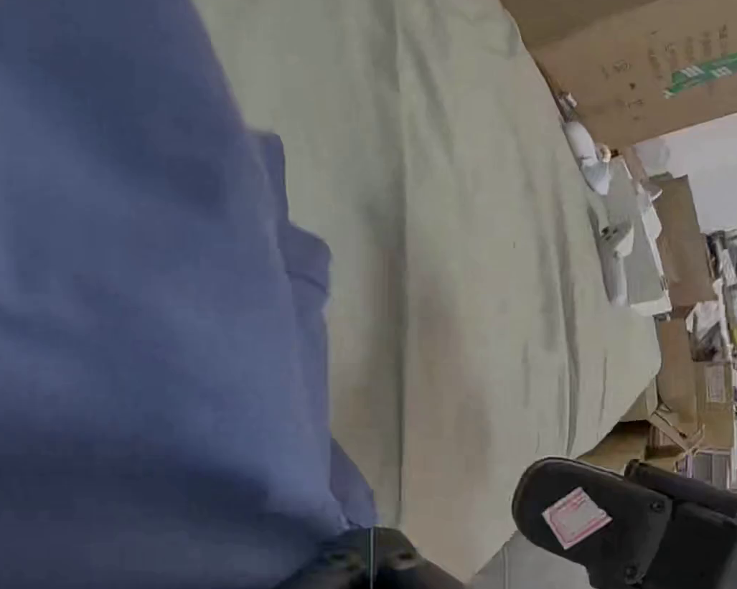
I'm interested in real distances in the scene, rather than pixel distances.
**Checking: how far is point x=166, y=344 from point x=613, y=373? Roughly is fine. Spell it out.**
forty-eight centimetres

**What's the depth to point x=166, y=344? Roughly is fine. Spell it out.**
nine centimetres

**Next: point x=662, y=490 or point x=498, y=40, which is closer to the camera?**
point x=662, y=490

